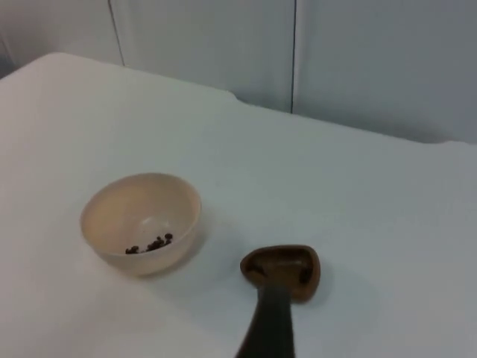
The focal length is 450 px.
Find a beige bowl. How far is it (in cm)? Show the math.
Pixel: (139, 208)
Endpoints: (104, 260), (183, 180)
Apparent size = √((183 − 104)² + (260 − 180)²) = 112 px
True size ≈ 14.3 cm
Depth = focal length × true size / apparent size = 450 × 14.3 / 112 = 57.5 cm
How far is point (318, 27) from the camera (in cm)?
73.1
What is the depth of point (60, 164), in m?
0.75
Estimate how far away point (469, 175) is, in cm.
68.0
